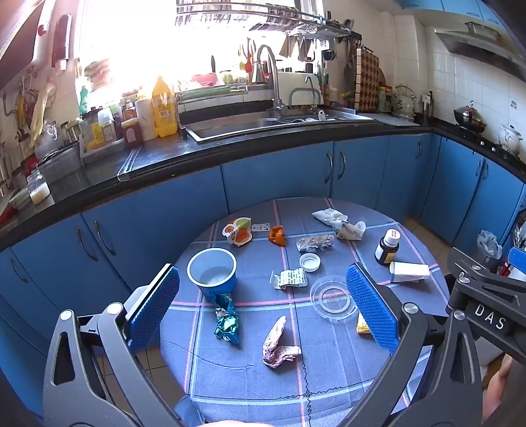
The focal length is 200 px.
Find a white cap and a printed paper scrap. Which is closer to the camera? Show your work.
White cap: pixel (310, 262), depth ≈ 38.1 cm
Printed paper scrap: pixel (289, 278), depth ≈ 33.6 cm
Compare the depths: 33.6 < 38.1
Answer: printed paper scrap
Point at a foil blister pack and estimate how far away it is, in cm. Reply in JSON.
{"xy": [314, 243], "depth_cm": 39.5}
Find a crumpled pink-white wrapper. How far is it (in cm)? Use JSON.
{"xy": [278, 345], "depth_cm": 25.1}
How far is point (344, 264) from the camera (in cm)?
36.9
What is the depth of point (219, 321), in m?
0.269
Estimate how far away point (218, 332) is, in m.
0.260
